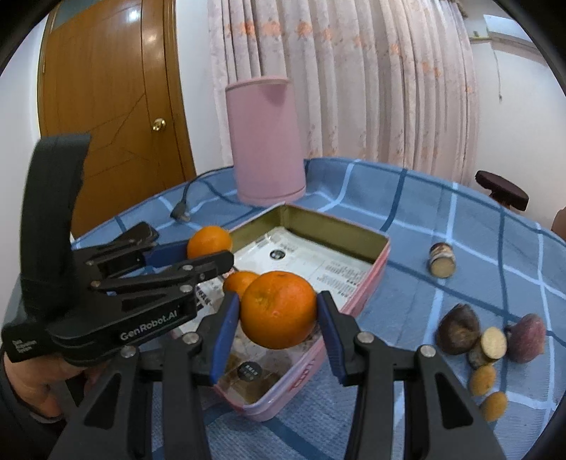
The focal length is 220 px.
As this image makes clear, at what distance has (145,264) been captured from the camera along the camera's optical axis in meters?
0.154

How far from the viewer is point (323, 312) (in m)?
0.100

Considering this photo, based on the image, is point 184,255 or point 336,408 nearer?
point 336,408

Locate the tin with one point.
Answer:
(357, 233)

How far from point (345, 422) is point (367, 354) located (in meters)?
0.092

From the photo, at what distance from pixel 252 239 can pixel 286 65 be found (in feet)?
3.199

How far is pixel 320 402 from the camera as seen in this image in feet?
0.396

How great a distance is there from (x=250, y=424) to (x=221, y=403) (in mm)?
27

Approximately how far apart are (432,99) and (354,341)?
1822mm

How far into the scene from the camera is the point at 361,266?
0.743ft

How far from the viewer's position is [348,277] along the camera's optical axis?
21.8 centimetres

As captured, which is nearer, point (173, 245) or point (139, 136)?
point (173, 245)

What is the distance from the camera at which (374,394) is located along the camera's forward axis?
0.047 m

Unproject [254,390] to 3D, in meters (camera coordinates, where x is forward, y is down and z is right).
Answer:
(0.130, 0.107, -0.016)

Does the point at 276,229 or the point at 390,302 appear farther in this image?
the point at 276,229

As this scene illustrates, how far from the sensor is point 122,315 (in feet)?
0.246

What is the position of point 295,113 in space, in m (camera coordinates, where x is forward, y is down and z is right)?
(0.327, -0.223, 0.033)

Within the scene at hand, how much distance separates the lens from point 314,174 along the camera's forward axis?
0.436 meters
